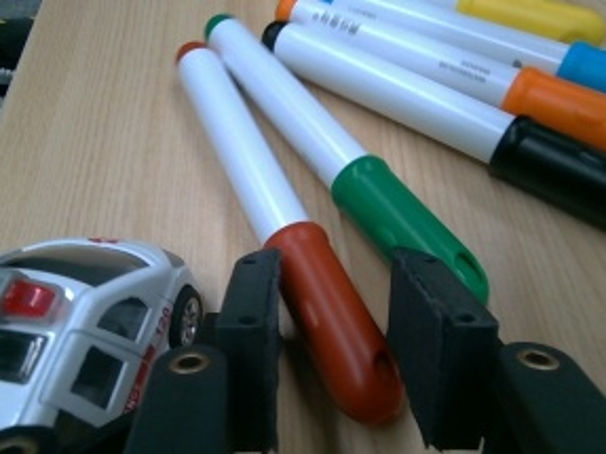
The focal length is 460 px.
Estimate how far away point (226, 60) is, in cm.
15.6
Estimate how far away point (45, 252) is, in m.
0.09
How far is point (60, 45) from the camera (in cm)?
18.3
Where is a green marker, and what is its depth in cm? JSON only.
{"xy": [389, 214], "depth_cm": 9.7}
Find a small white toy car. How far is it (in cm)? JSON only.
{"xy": [45, 334], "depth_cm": 7.4}
